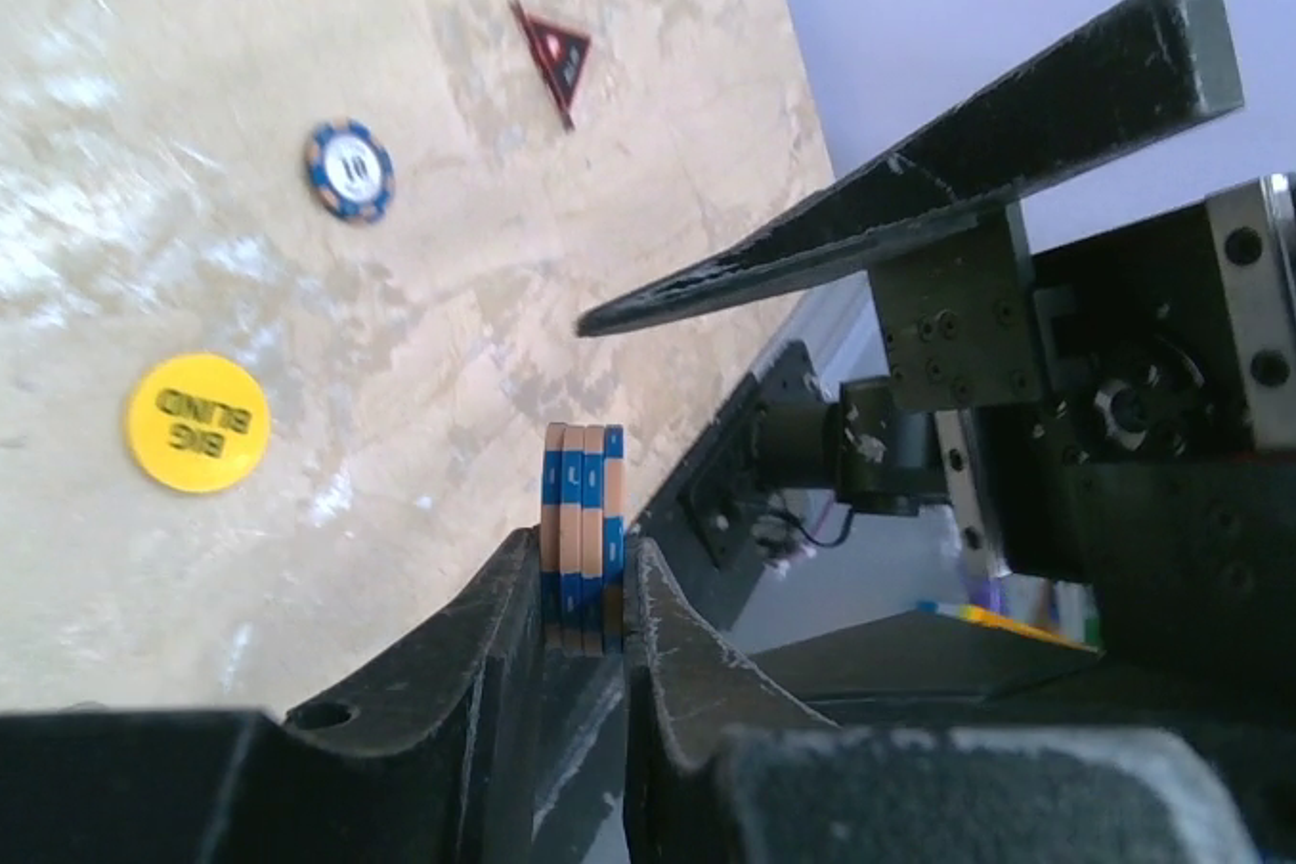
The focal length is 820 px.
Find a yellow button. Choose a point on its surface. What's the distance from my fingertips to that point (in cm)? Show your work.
Where the fingertips would meet: at (583, 547), depth: about 14.8 cm
Yellow button: at (195, 413), depth: about 29.3 cm
Forward = object depth - fingertip depth = 29.3 - 14.8 = 14.5 cm
Right of the fingertips: about -14.7 cm
Down from the fingertips: about -2.4 cm
Straight-line distance = sqrt(forward^2 + right^2 + down^2) = sqrt(14.5^2 + (-14.7)^2 + (-2.4)^2) = 20.8 cm
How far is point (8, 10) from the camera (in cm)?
25.5
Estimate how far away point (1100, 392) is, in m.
0.167
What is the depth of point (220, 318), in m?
0.305
